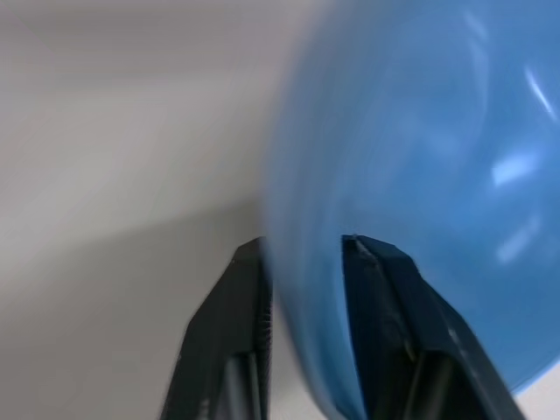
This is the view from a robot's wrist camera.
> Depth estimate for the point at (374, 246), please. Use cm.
I'd estimate 8.2 cm.
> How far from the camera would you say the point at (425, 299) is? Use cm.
Somewhere near 6.5 cm.
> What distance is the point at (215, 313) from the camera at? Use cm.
Maybe 6.7 cm.
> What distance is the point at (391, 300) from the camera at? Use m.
Somewhere near 0.067 m.
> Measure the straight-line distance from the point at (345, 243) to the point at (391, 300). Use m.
It comes to 0.026 m.
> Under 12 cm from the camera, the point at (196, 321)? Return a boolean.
true
